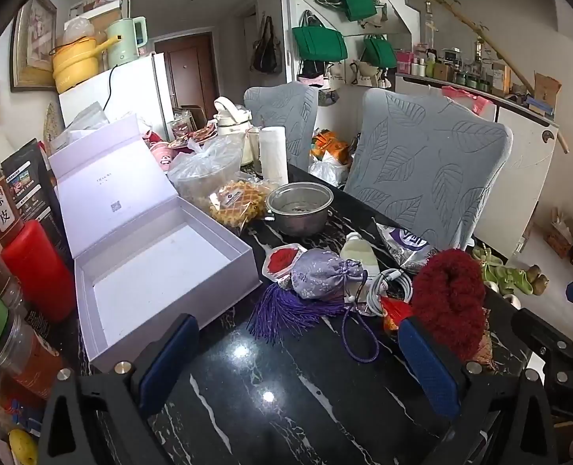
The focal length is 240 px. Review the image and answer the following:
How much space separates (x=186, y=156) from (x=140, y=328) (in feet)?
1.08

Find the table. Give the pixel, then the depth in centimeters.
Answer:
(297, 393), 18.4 centimeters

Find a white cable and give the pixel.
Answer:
(392, 290)

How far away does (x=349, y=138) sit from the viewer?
2.21 meters

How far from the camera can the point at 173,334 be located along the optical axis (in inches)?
3.33

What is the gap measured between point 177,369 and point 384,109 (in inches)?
28.11

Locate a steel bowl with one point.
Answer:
(301, 212)

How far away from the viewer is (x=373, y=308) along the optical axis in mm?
233

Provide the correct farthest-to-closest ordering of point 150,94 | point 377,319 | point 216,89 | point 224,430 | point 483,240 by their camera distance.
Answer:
point 216,89
point 483,240
point 150,94
point 377,319
point 224,430

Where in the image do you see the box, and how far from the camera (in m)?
[167,263], 0.337 m

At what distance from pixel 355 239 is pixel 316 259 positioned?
0.07m

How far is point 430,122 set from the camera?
497mm

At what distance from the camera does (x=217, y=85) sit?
3184mm

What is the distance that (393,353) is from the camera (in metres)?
0.20

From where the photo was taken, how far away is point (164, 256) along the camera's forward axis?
349mm

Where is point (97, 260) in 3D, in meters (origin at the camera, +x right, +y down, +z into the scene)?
(-0.314, 0.041, 0.310)

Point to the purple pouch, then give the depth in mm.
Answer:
(325, 275), 248 mm

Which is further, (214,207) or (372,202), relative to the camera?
(372,202)

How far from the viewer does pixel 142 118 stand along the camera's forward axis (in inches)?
26.08

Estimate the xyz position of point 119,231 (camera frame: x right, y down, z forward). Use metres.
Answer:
(-0.274, -0.006, 0.329)

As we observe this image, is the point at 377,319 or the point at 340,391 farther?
the point at 377,319

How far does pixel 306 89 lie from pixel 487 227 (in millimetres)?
1404
